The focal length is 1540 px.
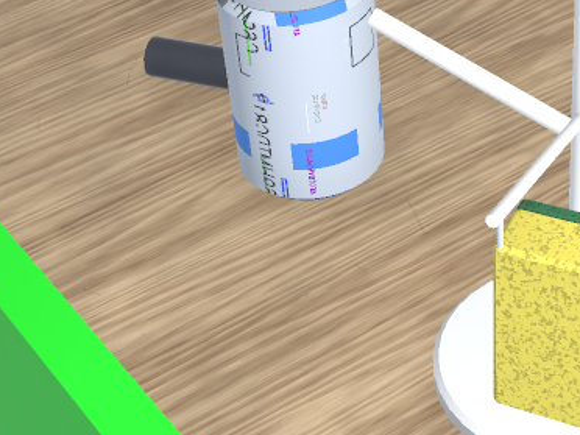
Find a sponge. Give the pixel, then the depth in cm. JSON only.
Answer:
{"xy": [574, 317], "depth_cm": 60.7}

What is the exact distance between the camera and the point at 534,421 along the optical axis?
2.441ft

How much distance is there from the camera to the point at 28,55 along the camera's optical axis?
3.481ft

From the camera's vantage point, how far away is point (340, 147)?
0.884 m

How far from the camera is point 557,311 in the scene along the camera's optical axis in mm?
610

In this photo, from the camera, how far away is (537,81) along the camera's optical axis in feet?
3.221

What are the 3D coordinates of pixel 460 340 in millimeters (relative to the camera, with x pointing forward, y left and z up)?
(791, -87, -63)

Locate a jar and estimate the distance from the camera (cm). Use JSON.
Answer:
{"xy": [301, 56], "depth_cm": 83.9}

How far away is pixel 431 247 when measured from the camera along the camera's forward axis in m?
0.869

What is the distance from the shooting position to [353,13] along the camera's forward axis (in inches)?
32.98

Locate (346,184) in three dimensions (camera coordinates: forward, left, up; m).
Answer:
(0.903, -0.033, 0.019)

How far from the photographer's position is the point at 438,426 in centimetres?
76.6
